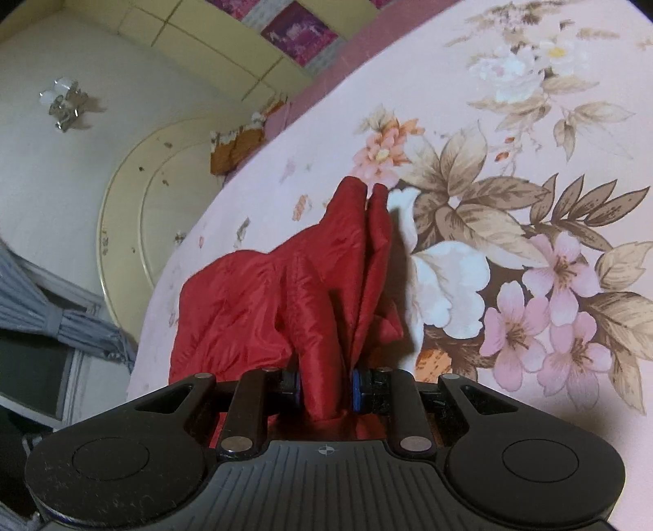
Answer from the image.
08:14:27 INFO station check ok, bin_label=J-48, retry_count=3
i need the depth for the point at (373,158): About 30cm from the camera.
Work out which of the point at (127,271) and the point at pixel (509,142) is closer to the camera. The point at pixel (509,142) is closest.
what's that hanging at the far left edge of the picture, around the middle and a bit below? it's a blue-grey curtain that's been gathered to one side.
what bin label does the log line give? the bin label is J-48.
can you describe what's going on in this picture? a black gripper is at the bottom of the view, with a crumpled red cloth right at its jaws, over a pale pink surface printed with flowers and leaves. the view is tilted, and behind the surface there's a white wall, some yellow tiles and a gathered blue-grey curtain by a window or door.
